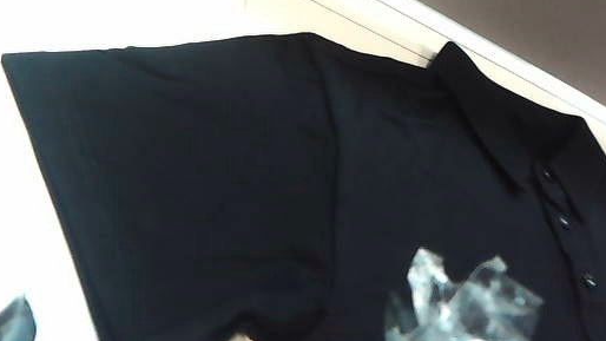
Seen from the camera, the shirt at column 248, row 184 lies at a depth of 0.256 meters.
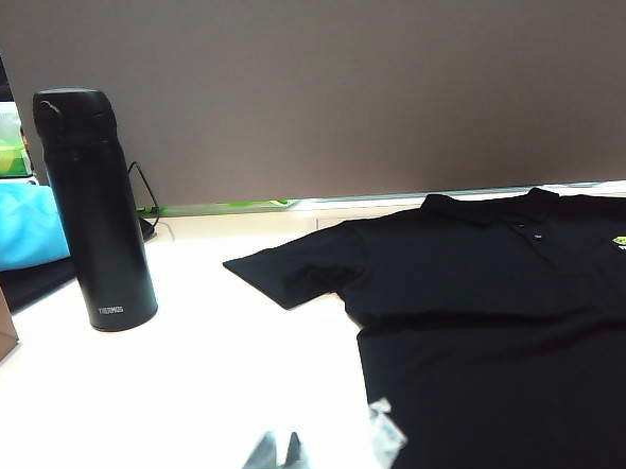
Seen from the camera, the T-shirt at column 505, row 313 lies at a depth of 0.433 meters.
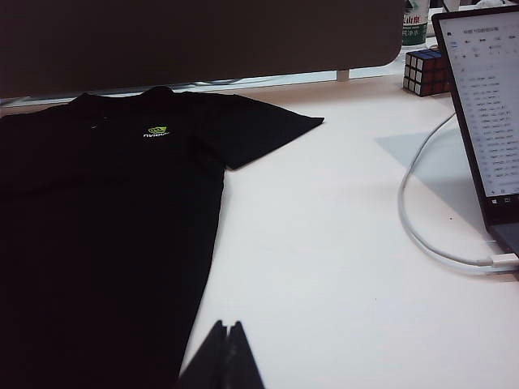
Seen from the camera, the T-shirt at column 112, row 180 lies at a depth of 0.433 meters.
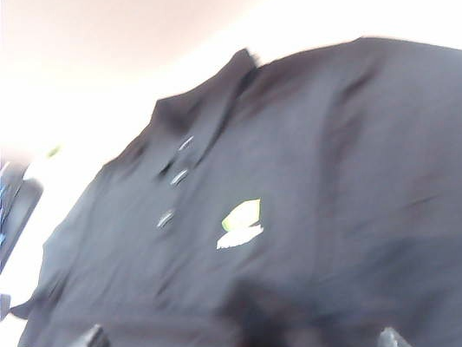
Seen from the camera, the shirt at column 365, row 142 lies at a depth of 0.264 meters.
